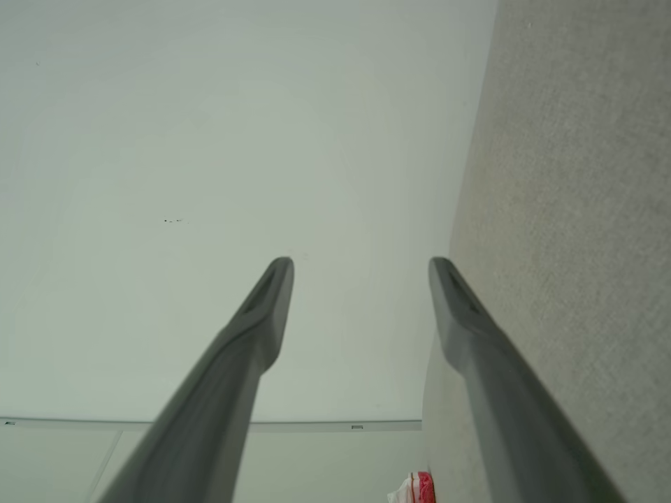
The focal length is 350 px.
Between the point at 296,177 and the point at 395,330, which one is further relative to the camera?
the point at 395,330

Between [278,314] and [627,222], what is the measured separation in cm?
16.4

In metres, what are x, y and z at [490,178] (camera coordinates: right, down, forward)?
(0.145, -0.069, 0.309)

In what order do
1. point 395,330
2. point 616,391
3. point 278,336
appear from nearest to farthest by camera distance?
point 278,336
point 616,391
point 395,330

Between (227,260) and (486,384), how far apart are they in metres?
0.738

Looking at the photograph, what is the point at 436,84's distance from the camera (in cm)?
51.5

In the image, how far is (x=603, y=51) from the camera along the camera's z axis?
0.159 metres

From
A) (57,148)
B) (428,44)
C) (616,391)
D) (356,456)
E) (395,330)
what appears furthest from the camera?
(356,456)

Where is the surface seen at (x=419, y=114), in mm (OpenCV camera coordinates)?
(137, -224, 545)

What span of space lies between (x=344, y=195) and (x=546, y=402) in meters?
0.597

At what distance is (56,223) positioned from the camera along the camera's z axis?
72.3 centimetres

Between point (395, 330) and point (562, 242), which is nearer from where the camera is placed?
point (562, 242)

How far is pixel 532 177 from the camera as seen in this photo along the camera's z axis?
0.229 metres

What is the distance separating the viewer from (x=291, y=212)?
67.3cm

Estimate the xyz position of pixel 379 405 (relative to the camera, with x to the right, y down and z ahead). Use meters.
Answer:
(0.140, 0.494, 1.088)

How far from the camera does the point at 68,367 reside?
3.392 feet

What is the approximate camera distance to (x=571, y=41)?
0.603 ft

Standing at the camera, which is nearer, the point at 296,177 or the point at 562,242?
the point at 562,242

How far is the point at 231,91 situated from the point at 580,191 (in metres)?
0.526

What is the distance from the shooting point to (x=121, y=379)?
3.500 feet

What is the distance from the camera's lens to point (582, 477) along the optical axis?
1.95 inches

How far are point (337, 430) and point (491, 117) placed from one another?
3.664 feet

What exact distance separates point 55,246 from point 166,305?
10.22 inches
